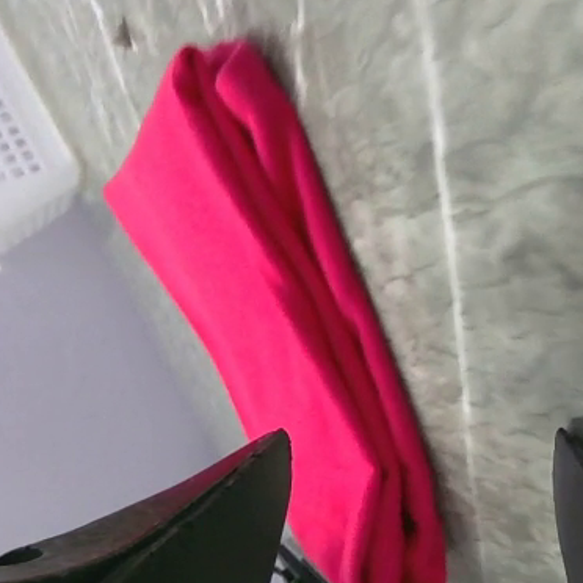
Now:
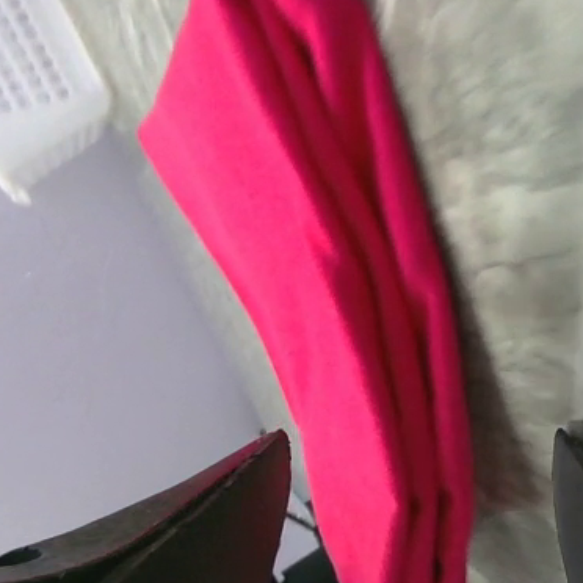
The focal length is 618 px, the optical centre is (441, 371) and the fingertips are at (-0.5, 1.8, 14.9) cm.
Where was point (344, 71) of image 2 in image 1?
[272, 139]
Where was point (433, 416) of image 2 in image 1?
[381, 407]
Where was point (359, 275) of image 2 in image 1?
[304, 298]
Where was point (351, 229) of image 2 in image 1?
[292, 264]
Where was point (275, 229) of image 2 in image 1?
[230, 272]
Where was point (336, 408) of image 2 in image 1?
[297, 416]
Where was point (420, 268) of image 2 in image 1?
[347, 289]
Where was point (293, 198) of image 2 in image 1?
[245, 244]
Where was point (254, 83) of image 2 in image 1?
[209, 158]
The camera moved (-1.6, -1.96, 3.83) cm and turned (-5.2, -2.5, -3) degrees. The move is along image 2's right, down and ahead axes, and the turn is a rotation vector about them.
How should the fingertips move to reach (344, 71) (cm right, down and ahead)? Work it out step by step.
In image 1: (272, 139)
Lens distortion: small
Without the rotation = (272, 139) rotated by (5.2, 2.5, 3) degrees = (309, 67)
Parallax in x = 309 - 344 = -35 px
Pixels from centre = 309 - 441 = -132 px
Depth = (focal length × move right - pixels from centre × move ahead) / parallax = (618 × (-1.6) - (-132) × 3.83) / (-35) = (-988.8 - (-505.56)) / (-35) = -483.24 / (-35) = 13.8 cm
Right of the camera = (x - centre x) × depth / focal length = (344 - 441) × 13.8 / 618 = -2.2 cm
Down from the camera = (y - centre y) × depth / focal length = (71 - 371) × 13.8 / 618 = -6.7 cm
Offset = (right, down, depth) - fingertips = (-2.2, -6.7, 13.8) - (-0.5, 1.8, 14.9) = (-1.7, -8.5, -1.1) cm
Between the fingers? no
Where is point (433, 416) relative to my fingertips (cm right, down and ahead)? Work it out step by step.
In image 1: (381, 407)
Lens distortion: small
Without the rotation = (381, 407) rotated by (5.2, 2.5, 3) degrees = (408, 348)
Parallax in y = 348 - 416 = -68 px
Pixels from centre = 348 - 371 = -23 px
Depth = (focal length × move down - pixels from centre × move ahead) / parallax = (618 × (-1.96) - (-23) × 3.83) / (-68) = (-1211.28 - (-88.09)) / (-68) = -1123.19 / (-68) = 16.5 cm
Right of the camera = (x - centre x) × depth / focal length = (433 - 441) × 16.5 / 618 = -0.2 cm
Down from the camera = (y - centre y) × depth / focal length = (416 - 371) × 16.5 / 618 = 1.2 cm
Offset = (right, down, depth) - fingertips = (-0.2, 1.2, 16.5) - (-0.5, 1.8, 14.9) = (0.3, -0.6, 1.6) cm
Between the fingers? no
